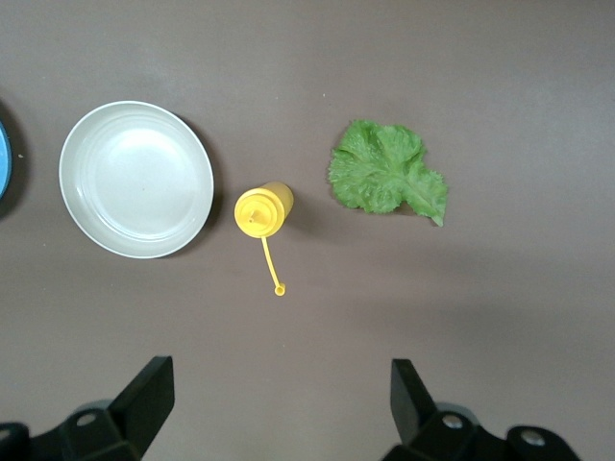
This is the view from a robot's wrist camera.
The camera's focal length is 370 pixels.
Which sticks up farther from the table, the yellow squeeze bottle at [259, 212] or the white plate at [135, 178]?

the yellow squeeze bottle

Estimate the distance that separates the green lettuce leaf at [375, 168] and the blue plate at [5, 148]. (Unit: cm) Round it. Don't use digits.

forty-seven centimetres

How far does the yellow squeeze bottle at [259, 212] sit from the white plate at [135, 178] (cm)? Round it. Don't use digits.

twenty-four centimetres

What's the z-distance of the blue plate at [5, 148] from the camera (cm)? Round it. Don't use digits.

forty-seven centimetres

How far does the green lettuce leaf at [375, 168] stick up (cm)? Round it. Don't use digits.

three centimetres

